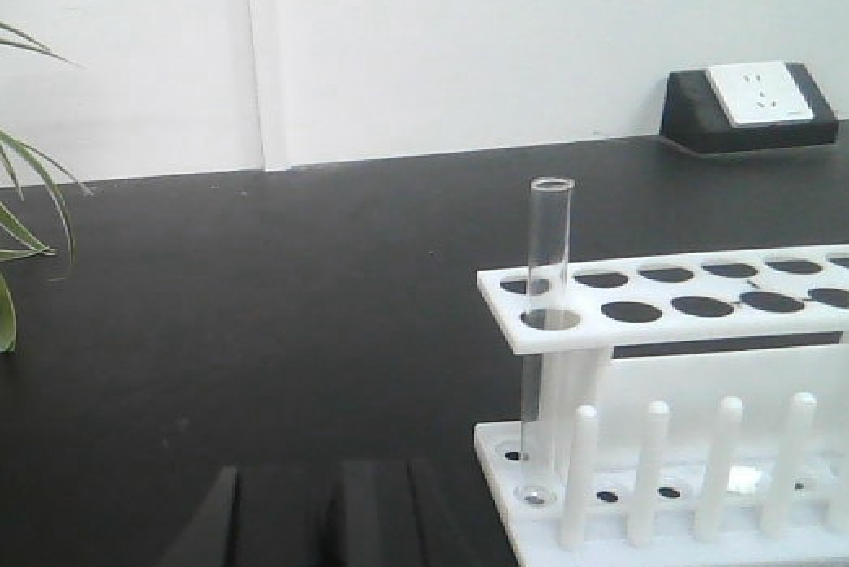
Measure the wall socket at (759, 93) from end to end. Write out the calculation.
Real span ≈ 8.7 cm
Edge pixels: (718, 97), (799, 90)
Apparent span = √((799 − 718)² + (97 − 90)²) = 81 px
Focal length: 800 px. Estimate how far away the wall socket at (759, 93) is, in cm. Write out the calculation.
Distance from the camera = focal length × real span / apparent span = 800 × 8.7 / 81 = 85.9 cm
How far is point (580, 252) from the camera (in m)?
0.626
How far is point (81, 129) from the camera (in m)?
0.834
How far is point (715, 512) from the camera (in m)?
0.332
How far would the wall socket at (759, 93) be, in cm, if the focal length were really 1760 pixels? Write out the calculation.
Distance from the camera = focal length × real span / apparent span = 1760 × 8.7 / 81 = 189.0 cm
